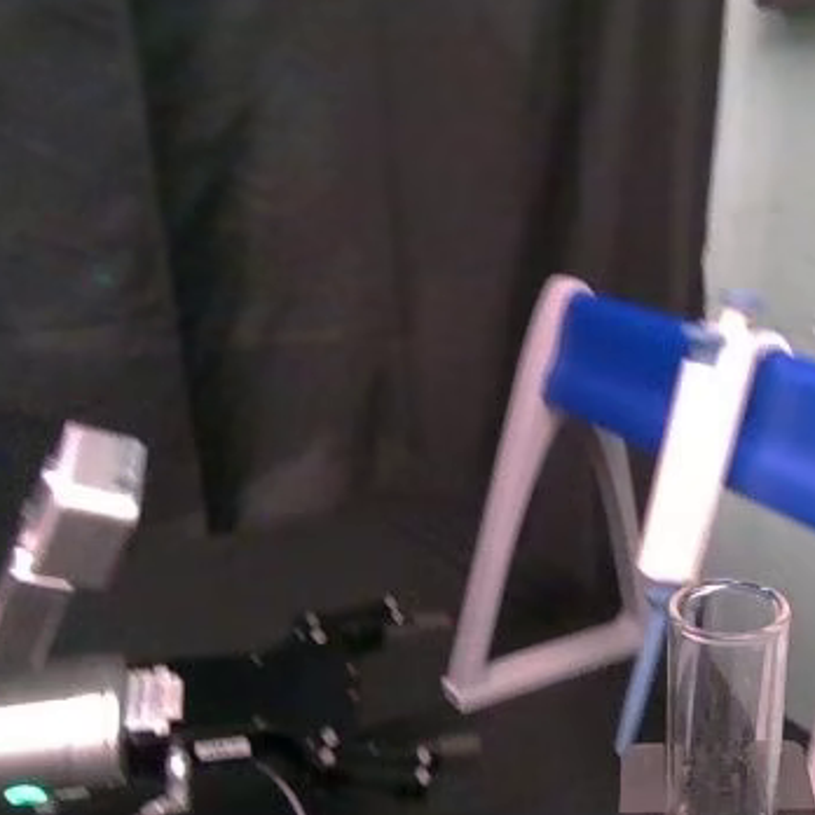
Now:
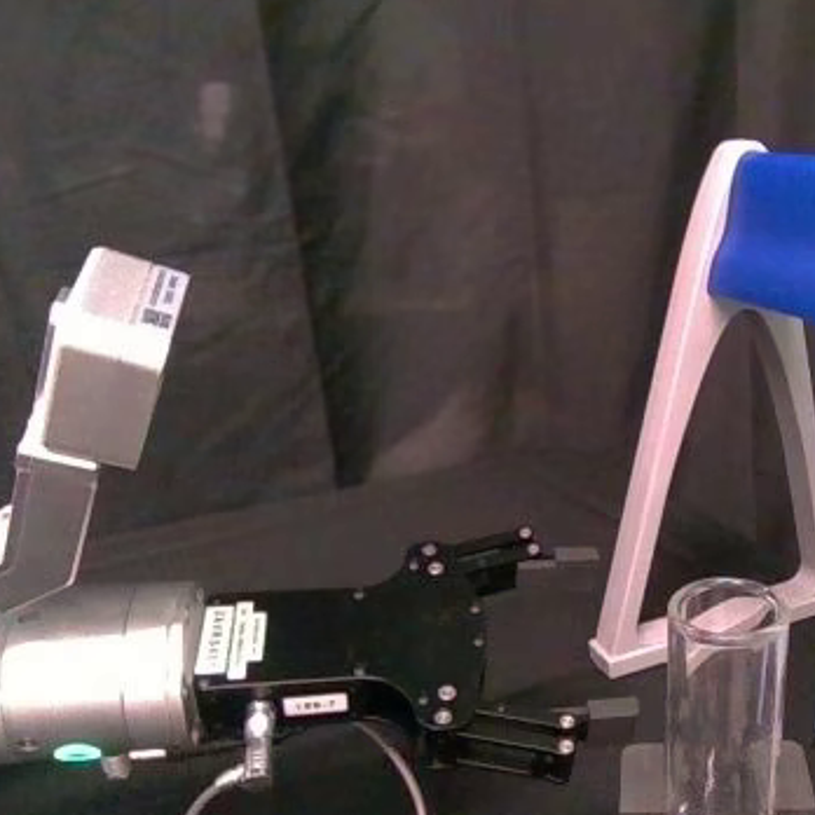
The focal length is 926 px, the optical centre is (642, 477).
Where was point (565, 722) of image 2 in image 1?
[423, 757]
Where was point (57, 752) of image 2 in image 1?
[9, 797]
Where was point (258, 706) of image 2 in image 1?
[176, 751]
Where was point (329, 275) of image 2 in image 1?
[205, 345]
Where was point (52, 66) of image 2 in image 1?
out of view
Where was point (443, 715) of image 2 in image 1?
[328, 755]
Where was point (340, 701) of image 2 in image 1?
[244, 747]
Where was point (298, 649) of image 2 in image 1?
[209, 707]
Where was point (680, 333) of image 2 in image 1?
[520, 425]
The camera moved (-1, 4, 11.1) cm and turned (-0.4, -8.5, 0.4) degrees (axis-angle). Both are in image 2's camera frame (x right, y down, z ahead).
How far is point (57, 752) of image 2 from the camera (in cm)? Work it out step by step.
Same point in image 1: (9, 797)
Lens distortion: small
Without the rotation = (9, 797) rotated by (0.4, 8.5, -0.4) degrees = (196, 767)
Parallax in x = 196 - 57 = 139 px
Pixels from centre = 196 - 642 = -446 px
Depth = (focal length · move right - pixels from centre · move ahead) / parallax = (926 · (-1) - (-446) · 11.1) / 139 = (-926 - (-4950.6)) / 139 = 4024.6 / 139 = 29.0 cm
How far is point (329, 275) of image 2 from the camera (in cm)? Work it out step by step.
Same point in image 1: (205, 345)
Lens distortion: small
Without the rotation = (205, 345) rotated by (0.4, 8.5, -0.4) degrees = (362, 348)
Parallax in y = 348 - 275 = 73 px
Pixels from centre = 348 - 477 = -129 px
Depth = (focal length · move down - pixels from centre · move ahead) / parallax = (926 · 4 - (-129) · 11.1) / 73 = (3704 - (-1431.9)) / 73 = 5135.9 / 73 = 70.4 cm
